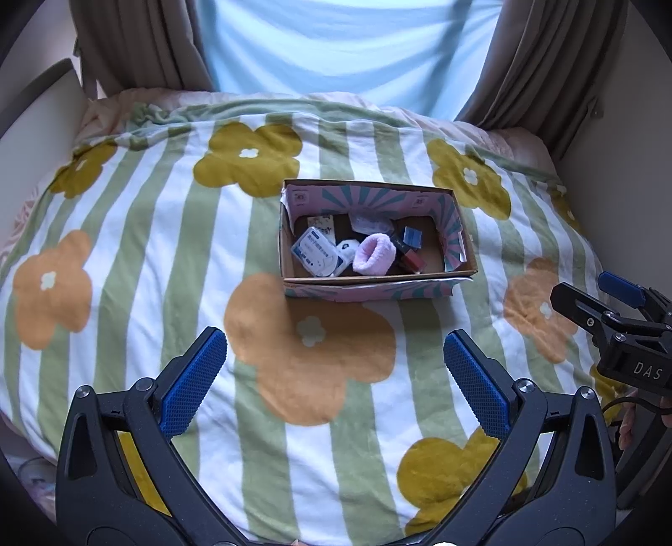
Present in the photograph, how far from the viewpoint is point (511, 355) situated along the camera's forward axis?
0.406m

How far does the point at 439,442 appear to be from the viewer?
1.032ft

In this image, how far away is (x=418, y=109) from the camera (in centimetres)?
88.5

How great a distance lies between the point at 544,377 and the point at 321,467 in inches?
19.05

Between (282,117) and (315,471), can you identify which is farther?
(282,117)

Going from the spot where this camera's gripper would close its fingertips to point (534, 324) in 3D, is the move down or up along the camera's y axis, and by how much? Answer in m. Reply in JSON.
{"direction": "down", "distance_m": 0.099}

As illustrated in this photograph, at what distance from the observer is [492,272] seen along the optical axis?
19.57 inches

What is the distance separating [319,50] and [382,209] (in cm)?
70.1

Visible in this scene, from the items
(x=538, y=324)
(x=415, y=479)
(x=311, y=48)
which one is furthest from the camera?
(x=311, y=48)

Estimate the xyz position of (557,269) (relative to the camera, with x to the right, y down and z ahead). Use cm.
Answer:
(63.3, 1.4, 53.5)

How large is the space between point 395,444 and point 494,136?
1.032m

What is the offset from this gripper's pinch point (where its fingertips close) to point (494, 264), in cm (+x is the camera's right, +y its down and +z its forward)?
(36.0, -3.3, 37.6)

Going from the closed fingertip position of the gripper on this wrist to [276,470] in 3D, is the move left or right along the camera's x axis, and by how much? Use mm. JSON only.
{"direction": "left", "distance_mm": 83}

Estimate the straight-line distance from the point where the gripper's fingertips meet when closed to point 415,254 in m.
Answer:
0.367

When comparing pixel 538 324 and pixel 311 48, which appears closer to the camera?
pixel 538 324

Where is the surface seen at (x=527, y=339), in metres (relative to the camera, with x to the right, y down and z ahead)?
(0.409, 0.161, 0.421)

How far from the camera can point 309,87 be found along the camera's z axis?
0.822 m

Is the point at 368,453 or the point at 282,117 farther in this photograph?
the point at 282,117

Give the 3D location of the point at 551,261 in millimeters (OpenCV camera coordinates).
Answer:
(604, -6, 538)

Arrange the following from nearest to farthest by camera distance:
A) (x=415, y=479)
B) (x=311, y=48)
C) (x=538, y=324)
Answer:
1. (x=415, y=479)
2. (x=538, y=324)
3. (x=311, y=48)

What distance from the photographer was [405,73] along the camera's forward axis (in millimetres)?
747

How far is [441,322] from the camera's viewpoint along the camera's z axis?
17.04 inches

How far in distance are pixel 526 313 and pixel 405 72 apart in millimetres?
888

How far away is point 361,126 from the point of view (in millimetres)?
608

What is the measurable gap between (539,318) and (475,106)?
2.485 ft

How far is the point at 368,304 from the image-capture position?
437mm

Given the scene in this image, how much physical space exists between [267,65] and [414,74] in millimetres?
546
